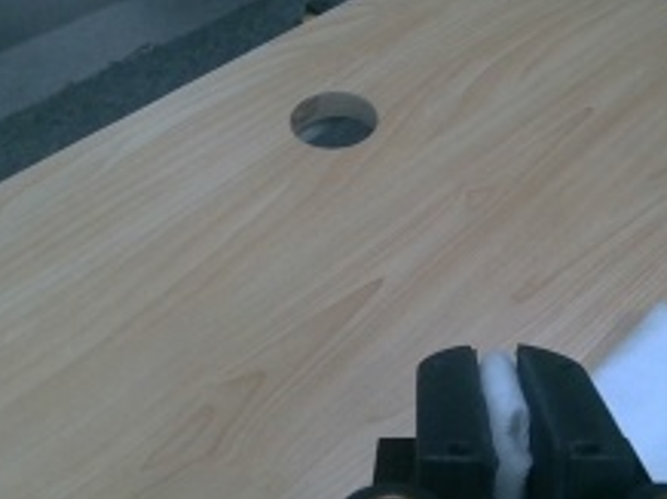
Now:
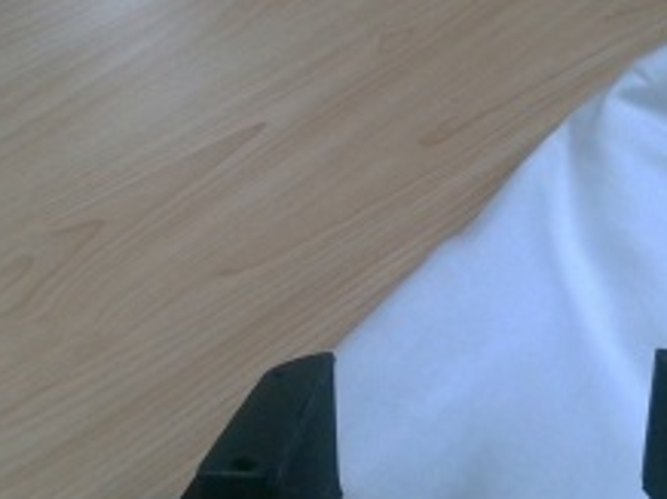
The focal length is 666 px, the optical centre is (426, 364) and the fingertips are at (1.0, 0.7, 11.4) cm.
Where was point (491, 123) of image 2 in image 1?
[567, 280]
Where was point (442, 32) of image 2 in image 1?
[517, 189]
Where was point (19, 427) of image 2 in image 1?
out of view
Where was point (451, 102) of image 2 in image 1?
[532, 259]
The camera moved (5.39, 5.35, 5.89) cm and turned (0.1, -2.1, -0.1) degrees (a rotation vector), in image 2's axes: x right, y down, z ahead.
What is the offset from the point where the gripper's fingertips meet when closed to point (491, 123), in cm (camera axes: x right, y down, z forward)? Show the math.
Same point in image 1: (567, 280)
Lens distortion: small
With the camera's turn undone = (567, 280) rotated by (-0.1, 2.1, 0.1) degrees = (593, 281)
Parallax in y = 281 - 123 = 158 px
Pixels from centre = 281 - 364 = -83 px
Depth = (focal length * move down - pixels from centre * move ahead) / parallax = (666 * 5.35 - (-83) * 5.89) / 158 = (3563.1 - (-488.87)) / 158 = 4051.97 / 158 = 25.6 cm
Right of the camera = (x - centre x) * depth / focal length = (491 - 426) * 25.6 / 666 = 2.5 cm
Down from the camera = (y - centre y) * depth / focal length = (123 - 364) * 25.6 / 666 = -9.3 cm
From the fingertips = (right, down, depth) - fingertips = (2.5, -9.3, 25.6) - (1.0, 0.7, 11.4) = (1.5, -10.0, 14.2) cm
If I closed now, would that point be between the fingertips? no
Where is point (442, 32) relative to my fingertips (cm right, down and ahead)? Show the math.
Same point in image 1: (517, 189)
Lens distortion: small
With the camera's turn undone = (517, 189) rotated by (-0.1, 2.1, 0.1) degrees = (542, 189)
Parallax in y = 189 - 32 = 157 px
Pixels from centre = 189 - 364 = -175 px
Depth = (focal length * move down - pixels from centre * move ahead) / parallax = (666 * 5.35 - (-175) * 5.89) / 157 = (3563.1 - (-1030.75)) / 157 = 4593.85 / 157 = 29.3 cm
Right of the camera = (x - centre x) * depth / focal length = (442 - 426) * 29.3 / 666 = 0.7 cm
Down from the camera = (y - centre y) * depth / focal length = (32 - 364) * 29.3 / 666 = -14.6 cm
From the fingertips = (right, down, depth) - fingertips = (0.7, -14.6, 29.3) - (1.0, 0.7, 11.4) = (-0.3, -15.3, 17.9) cm
If I closed now, would that point be between the fingertips? no
